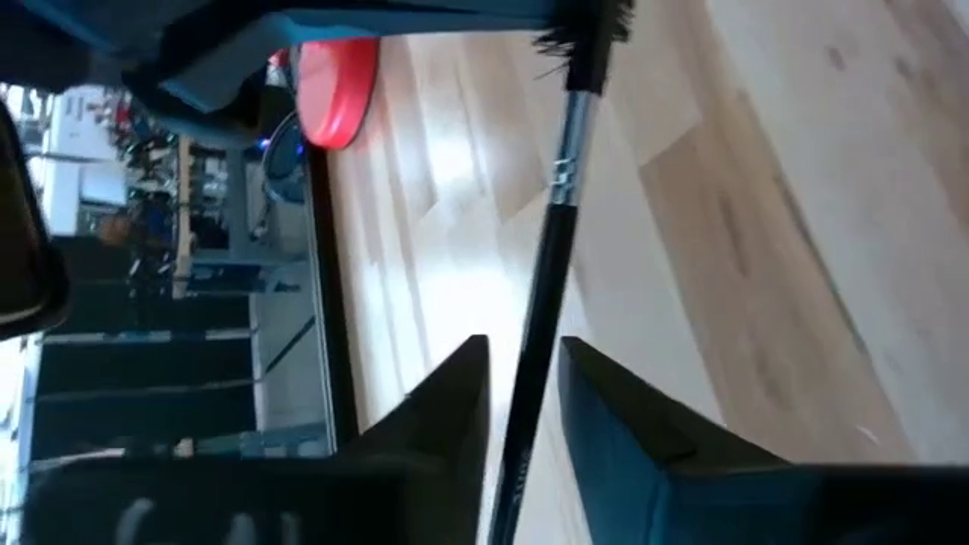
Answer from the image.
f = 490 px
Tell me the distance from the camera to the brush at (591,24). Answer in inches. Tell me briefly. Maybe 3.2 in.
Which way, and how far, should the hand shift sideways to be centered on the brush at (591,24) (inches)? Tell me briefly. 0.3 in to the right.
